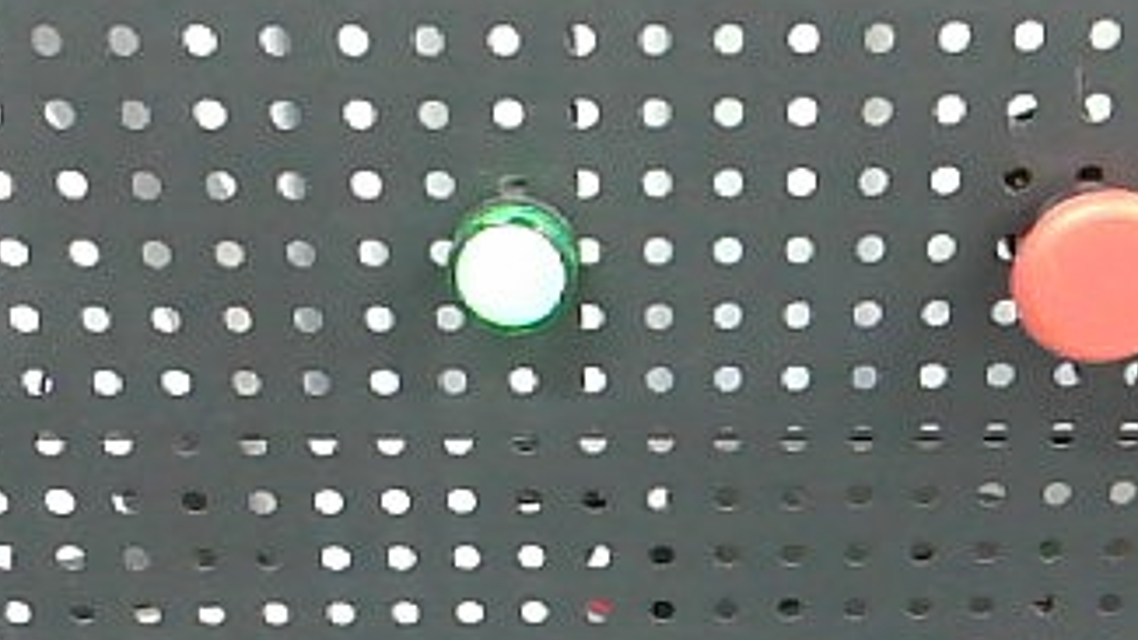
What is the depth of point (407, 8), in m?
0.359
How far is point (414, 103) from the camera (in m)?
0.367
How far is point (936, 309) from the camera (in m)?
0.390
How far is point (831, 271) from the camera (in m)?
0.387
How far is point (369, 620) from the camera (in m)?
0.425
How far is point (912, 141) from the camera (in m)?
0.372
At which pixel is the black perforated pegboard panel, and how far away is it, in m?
(512, 431), 0.403 m
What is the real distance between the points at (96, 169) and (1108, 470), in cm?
23.9
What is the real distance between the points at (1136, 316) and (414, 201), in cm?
15.8
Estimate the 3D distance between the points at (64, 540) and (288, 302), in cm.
8.8
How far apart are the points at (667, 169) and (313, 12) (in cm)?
8.1
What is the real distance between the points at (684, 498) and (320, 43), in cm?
13.3
